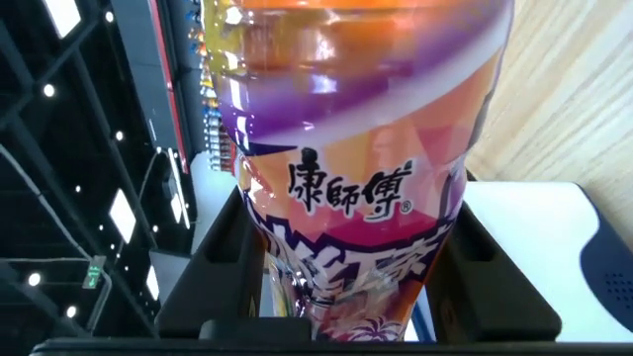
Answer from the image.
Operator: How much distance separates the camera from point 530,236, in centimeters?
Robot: around 12.8 centimeters
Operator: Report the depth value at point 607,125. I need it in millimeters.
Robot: around 160 millimeters
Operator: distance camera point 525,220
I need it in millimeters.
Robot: around 133 millimeters
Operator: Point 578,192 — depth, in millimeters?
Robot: around 150 millimeters
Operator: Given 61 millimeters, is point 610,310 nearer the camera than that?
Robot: no
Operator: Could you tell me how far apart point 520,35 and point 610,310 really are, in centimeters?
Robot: around 18.1 centimeters
